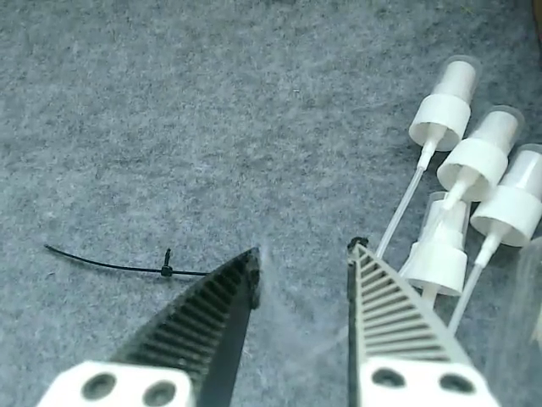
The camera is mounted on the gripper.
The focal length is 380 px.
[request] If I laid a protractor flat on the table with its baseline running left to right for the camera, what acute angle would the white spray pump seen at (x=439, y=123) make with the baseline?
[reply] 62 deg
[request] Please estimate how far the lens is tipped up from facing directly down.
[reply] 18 deg
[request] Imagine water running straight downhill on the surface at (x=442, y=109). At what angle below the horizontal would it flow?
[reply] 7 deg
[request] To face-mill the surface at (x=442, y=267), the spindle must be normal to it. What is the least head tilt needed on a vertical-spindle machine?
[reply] 11 deg
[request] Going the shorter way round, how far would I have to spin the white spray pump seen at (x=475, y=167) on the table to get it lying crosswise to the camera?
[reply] 48 deg
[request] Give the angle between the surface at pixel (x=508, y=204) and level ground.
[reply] 12 deg
